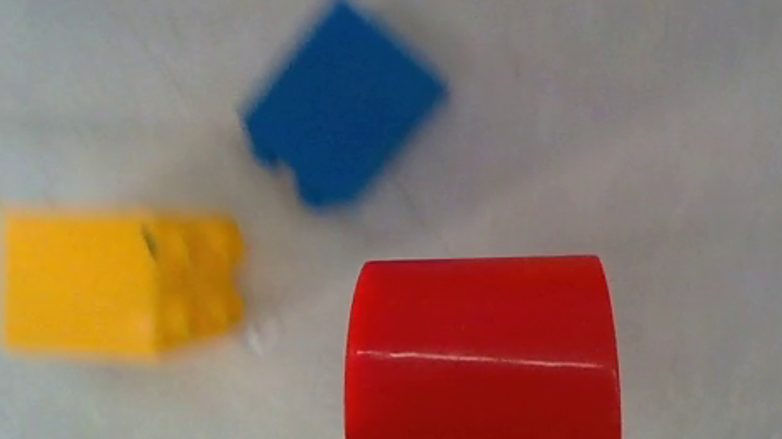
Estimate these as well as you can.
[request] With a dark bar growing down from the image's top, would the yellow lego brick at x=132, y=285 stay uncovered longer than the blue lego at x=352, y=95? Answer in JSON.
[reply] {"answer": "yes"}
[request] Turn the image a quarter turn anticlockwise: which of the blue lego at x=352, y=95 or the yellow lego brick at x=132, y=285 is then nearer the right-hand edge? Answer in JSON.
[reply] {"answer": "the yellow lego brick"}
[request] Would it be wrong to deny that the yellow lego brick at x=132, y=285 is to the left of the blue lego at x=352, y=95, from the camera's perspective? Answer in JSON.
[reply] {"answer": "yes"}
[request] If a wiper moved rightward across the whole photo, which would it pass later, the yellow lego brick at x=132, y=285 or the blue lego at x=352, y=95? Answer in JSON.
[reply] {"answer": "the blue lego"}
